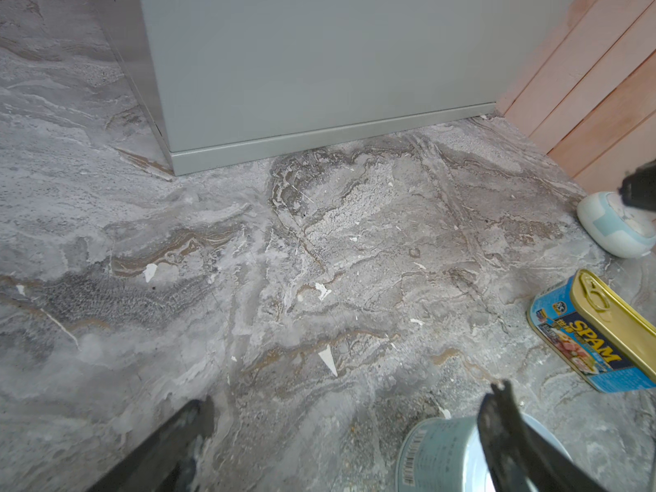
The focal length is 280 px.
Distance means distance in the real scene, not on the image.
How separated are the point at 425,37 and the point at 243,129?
199mm

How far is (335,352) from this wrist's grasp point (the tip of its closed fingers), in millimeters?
103

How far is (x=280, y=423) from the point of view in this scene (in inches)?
6.42

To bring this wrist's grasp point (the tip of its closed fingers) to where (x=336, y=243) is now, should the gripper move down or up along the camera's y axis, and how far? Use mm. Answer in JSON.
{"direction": "up", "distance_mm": 55}

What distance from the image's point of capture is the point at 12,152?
0.685 ft

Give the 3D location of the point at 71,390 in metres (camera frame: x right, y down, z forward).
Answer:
(-0.133, 0.070, 0.148)

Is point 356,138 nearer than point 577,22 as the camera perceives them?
Yes

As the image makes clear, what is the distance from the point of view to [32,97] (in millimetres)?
238

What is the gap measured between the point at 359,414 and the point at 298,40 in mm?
247

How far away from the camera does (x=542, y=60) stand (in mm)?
515

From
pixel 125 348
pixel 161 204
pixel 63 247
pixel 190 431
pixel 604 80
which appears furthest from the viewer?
pixel 604 80

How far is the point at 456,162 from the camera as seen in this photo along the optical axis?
0.38 metres

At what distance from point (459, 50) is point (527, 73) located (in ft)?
1.13

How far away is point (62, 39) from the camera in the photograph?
0.927ft

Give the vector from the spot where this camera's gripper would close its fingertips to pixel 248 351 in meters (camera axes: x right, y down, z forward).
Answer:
(-0.055, 0.011, 0.087)

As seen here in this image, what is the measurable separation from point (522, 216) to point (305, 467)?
1.221 ft

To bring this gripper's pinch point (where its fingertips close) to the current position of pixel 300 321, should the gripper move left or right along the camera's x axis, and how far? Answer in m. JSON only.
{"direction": "left", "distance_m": 0.023}

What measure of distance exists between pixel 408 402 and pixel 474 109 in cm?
45.2

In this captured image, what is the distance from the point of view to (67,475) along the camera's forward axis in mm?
131

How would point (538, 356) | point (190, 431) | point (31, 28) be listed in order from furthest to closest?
point (31, 28) > point (538, 356) > point (190, 431)

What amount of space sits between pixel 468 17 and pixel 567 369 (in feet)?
1.11

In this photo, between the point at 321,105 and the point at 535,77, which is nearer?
the point at 321,105

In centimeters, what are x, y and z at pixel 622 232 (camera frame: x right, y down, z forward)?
(39.3, -1.7, 34.8)

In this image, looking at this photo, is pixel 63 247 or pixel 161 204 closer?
pixel 63 247

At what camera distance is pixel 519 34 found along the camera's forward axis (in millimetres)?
364

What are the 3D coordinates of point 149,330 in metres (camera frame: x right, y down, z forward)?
(-0.107, 0.048, 0.171)

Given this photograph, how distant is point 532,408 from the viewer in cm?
21.3
